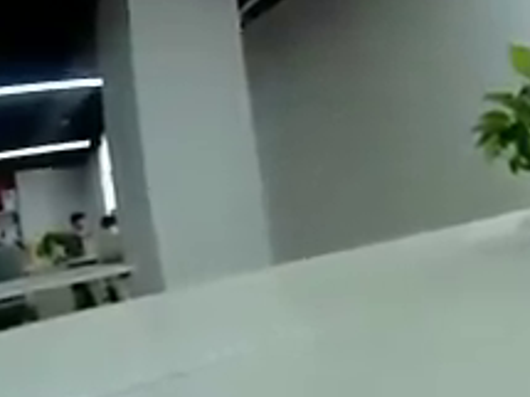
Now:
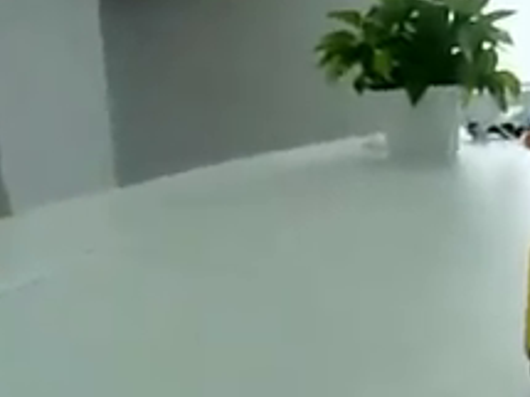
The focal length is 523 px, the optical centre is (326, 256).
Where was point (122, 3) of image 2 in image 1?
[267, 81]
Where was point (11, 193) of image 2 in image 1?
[164, 264]
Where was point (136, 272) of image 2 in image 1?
[330, 352]
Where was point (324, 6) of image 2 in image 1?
[475, 86]
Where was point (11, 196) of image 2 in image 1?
[164, 266]
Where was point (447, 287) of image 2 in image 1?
out of view
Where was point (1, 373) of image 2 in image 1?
out of view
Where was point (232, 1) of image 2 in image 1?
[378, 77]
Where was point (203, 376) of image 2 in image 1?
out of view
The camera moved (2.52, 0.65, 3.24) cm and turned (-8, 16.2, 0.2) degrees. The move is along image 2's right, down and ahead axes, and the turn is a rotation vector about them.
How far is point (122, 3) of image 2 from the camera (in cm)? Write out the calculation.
Match in image 1: (267, 81)
Lens distortion: too large to triangulate
Depth ≈ 298.8 cm
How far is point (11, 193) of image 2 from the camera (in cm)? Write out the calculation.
Match in image 1: (164, 264)
Lens distortion: too large to triangulate
Depth ≈ 230.1 cm
